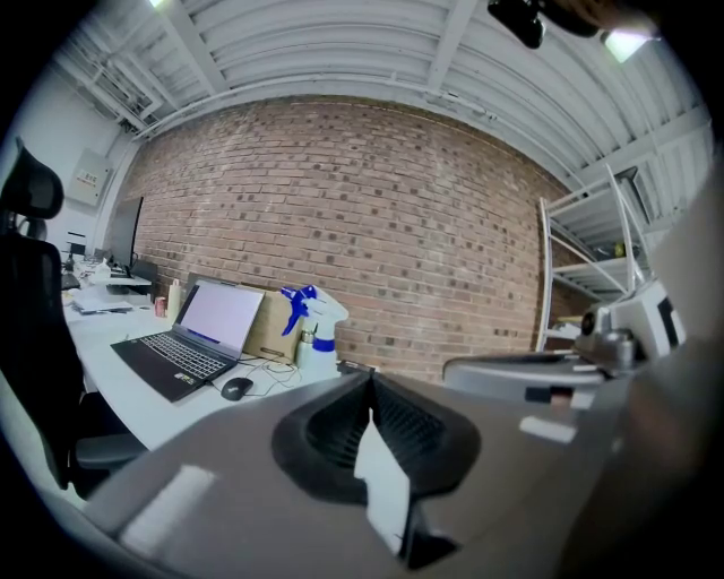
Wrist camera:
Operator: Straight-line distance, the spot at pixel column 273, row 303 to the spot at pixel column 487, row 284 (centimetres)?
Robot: About 107.0 centimetres.
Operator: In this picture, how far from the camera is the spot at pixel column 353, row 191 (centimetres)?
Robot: About 81.5 centimetres.
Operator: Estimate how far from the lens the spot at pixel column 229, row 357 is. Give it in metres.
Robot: About 0.425 metres.
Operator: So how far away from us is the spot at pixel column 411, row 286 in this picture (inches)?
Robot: About 32.2 inches.
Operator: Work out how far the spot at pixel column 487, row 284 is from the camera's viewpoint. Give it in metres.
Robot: About 0.851 metres.
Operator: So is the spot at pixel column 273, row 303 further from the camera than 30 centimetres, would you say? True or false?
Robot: True.
